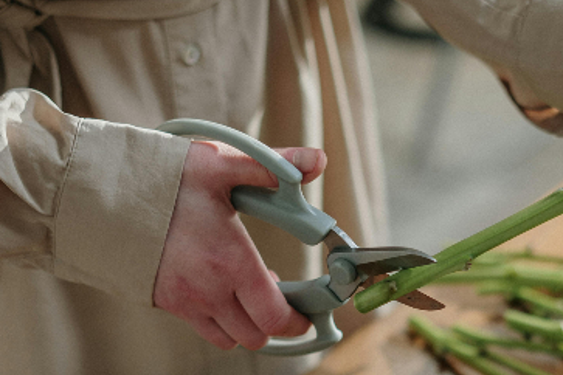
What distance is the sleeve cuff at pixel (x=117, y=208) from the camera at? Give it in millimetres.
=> 618
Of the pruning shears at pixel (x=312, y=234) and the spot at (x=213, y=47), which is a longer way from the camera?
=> spot at (x=213, y=47)
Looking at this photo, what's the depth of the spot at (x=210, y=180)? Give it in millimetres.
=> 615
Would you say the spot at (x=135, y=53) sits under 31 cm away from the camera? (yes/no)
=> no
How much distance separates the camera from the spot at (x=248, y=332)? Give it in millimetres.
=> 656
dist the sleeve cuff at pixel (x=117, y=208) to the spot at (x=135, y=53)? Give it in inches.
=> 6.4
